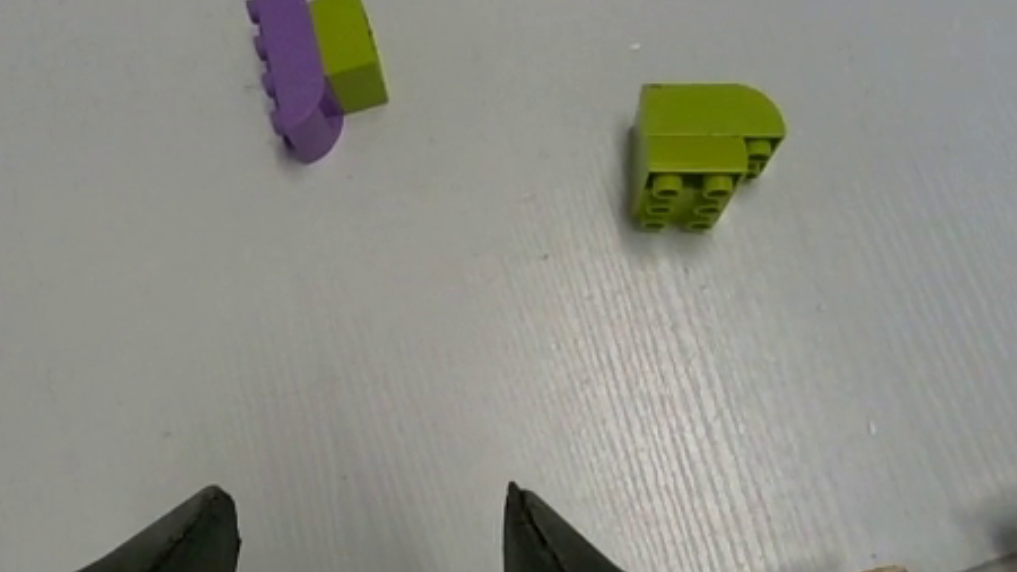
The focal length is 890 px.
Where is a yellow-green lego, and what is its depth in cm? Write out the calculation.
Position in the image: (342, 23)
Opposite edges: (320, 58), (373, 44)
Size in pixels = √((373 − 320)² + (58 − 44)²) = 55 px
True size ≈ 2.0 cm
Distance = focal length × true size ÷ size in pixels = 890 × 2.0 ÷ 55 = 32.4 cm
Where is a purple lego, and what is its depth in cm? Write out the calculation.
Position in the image: (306, 116)
Opposite edges: (262, 77), (318, 59)
Size in pixels = √((318 − 262)² + (77 − 59)²) = 59 px
True size ≈ 2.2 cm
Distance = focal length × true size ÷ size in pixels = 890 × 2.2 ÷ 59 = 33.2 cm
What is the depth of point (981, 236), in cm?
31.0
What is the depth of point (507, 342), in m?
0.329
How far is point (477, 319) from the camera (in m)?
0.332
